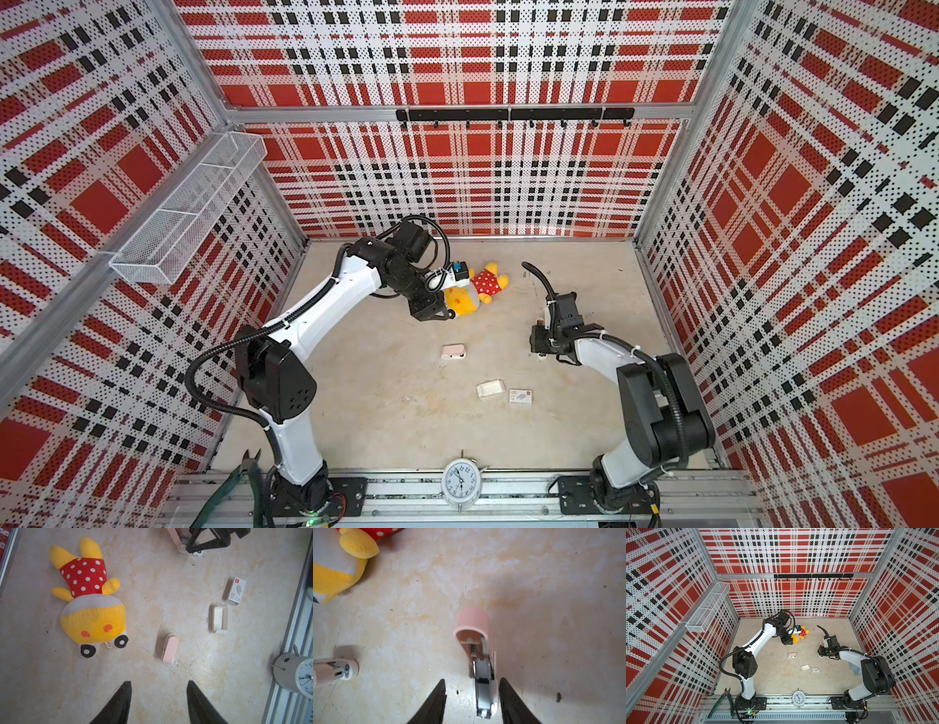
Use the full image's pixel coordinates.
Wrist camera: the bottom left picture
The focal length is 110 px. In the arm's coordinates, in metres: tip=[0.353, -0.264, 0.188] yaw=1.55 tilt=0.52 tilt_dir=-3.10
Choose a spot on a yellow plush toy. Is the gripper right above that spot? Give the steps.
Yellow plush toy: pixel (90, 595)
Where the gripper would land: (159, 650)
Error right in the image ≈ -0.132 m
Error up in the image ≈ 0.107 m
Image right, in the arm's axes = (cos(yaw), sin(yaw)) = (cos(1.55), sin(1.55)) = (0.021, 1.000)
Image up, in the arm's axes = (-sin(yaw), cos(yaw)) = (-1.000, 0.021)
Move = error right × image right + error up × image up = -0.132 × (0.021, 1.000) + 0.107 × (-1.000, 0.021) = (-0.110, -0.130) m
Goal = tip + move = (0.353, -0.264) + (-0.110, -0.130) = (0.243, -0.394) m
Length of the move = √((-0.110)² + (-0.130)²) = 0.170 m
Lined up (within 0.02 m)? 0.170 ≥ 0.02, so no
